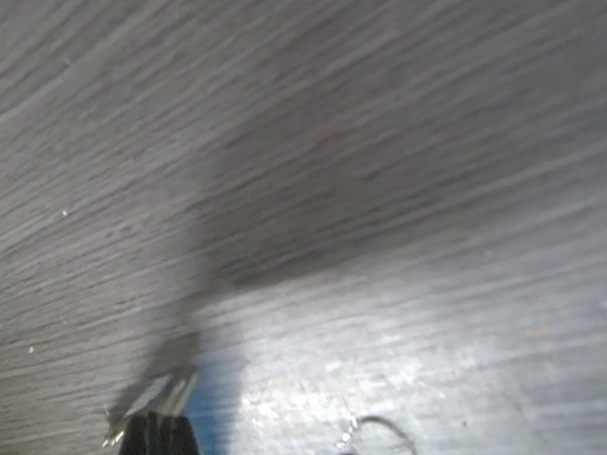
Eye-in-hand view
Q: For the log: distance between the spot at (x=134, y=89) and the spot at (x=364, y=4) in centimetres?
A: About 5.2 cm.
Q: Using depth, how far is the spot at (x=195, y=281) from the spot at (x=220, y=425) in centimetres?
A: About 4.3 cm.
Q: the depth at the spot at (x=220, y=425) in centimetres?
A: About 12.9 cm.
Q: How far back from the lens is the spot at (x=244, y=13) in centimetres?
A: About 8.6 cm.
